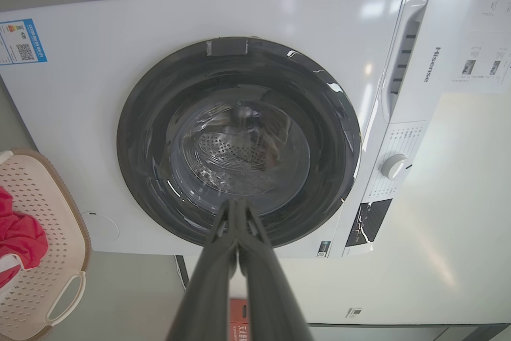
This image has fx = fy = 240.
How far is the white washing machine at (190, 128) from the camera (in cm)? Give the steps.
Real size ~ 87.8 cm
Edges: (28, 128), (425, 128)
Apparent size = 425 - 28 = 397 px
Depth = focal length * real size / apparent size = 240 * 87.8 / 397 = 53.1 cm
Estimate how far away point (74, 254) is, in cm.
54.4
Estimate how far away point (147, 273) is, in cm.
123.6
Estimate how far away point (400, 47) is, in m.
0.417
